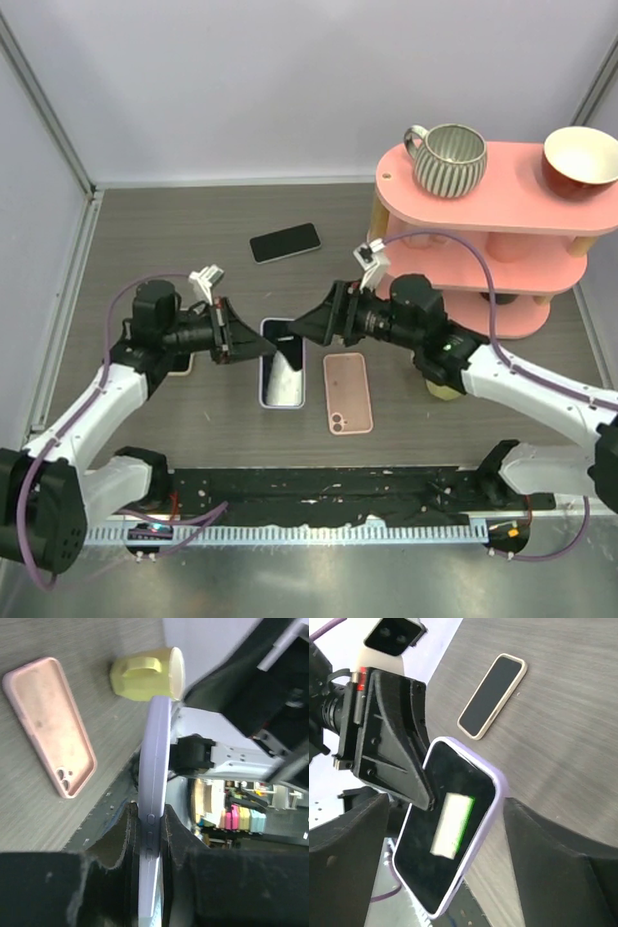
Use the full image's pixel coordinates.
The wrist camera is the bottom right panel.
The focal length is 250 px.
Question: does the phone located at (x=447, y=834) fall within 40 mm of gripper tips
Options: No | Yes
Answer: No

